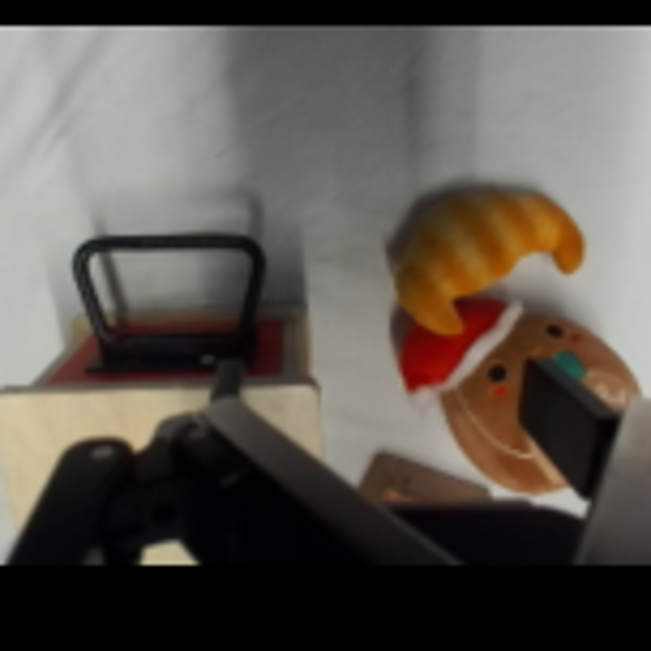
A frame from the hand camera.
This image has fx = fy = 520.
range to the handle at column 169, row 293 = 32.7 centimeters.
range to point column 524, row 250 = 30.3 centimeters.
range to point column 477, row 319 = 30.7 centimeters.
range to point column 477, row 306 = 31.3 centimeters.
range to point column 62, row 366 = 27.0 centimeters.
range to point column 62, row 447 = 24.0 centimeters.
